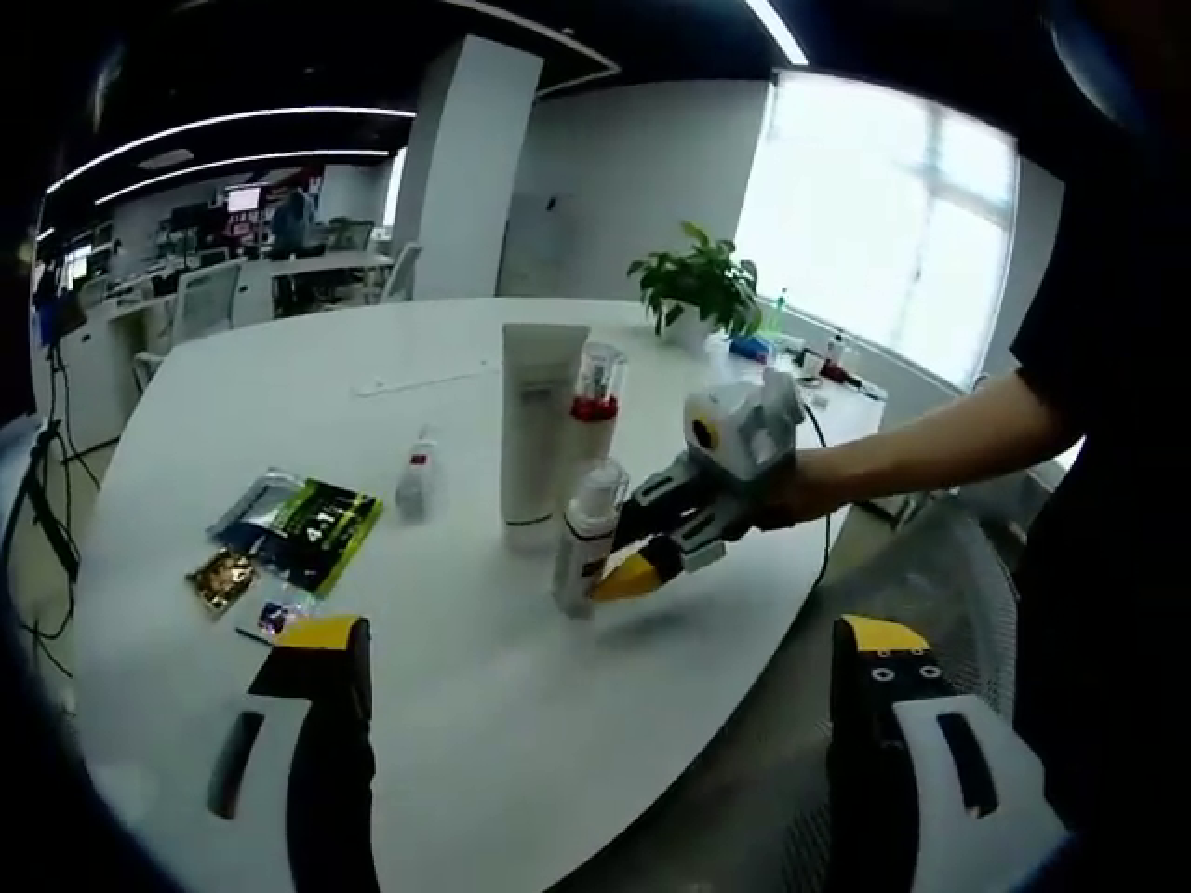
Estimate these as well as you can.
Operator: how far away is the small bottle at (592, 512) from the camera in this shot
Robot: 23.9 cm.
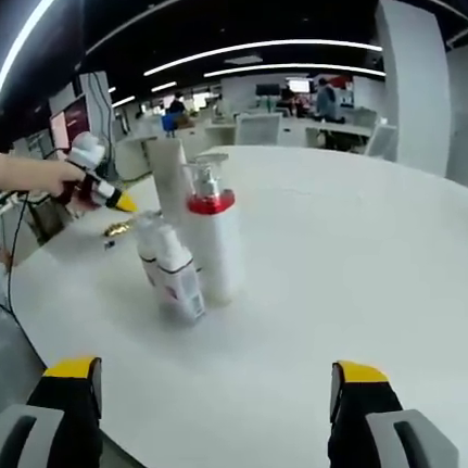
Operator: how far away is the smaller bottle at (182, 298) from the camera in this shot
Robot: 22.5 cm.
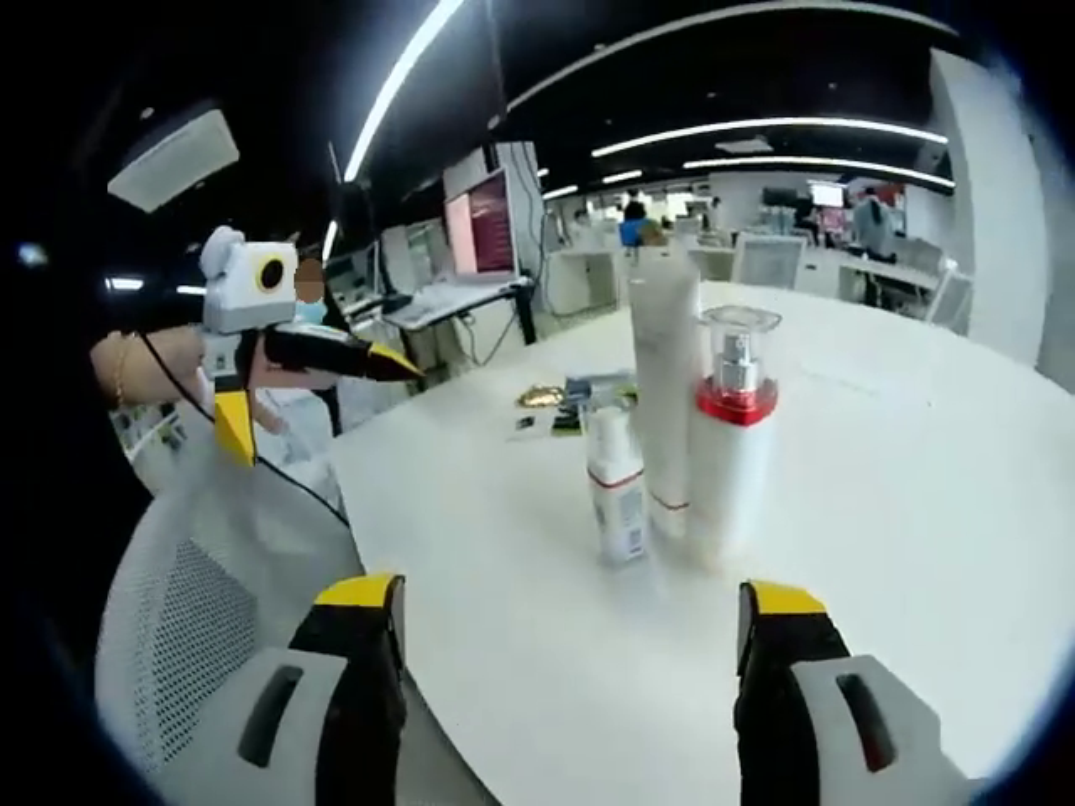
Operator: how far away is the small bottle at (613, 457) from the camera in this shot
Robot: 18.5 cm.
